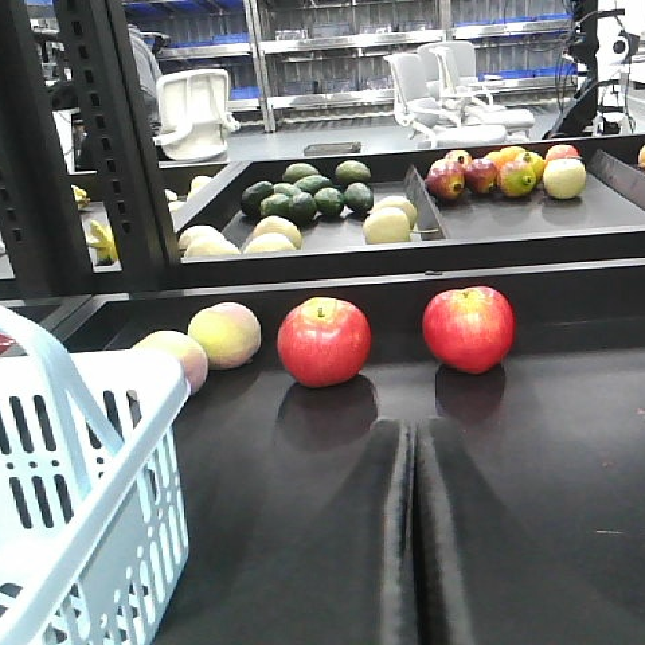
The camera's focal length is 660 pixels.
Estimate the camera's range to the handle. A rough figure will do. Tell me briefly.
The handle sits about 12in away.
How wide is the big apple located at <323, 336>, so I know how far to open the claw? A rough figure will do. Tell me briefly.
About 4in across.
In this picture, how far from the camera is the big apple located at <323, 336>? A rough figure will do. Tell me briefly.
26in, roughly.
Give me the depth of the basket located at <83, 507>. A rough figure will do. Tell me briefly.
I'd say 12in.
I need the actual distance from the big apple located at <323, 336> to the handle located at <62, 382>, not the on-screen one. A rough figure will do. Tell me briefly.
Approximately 15in.
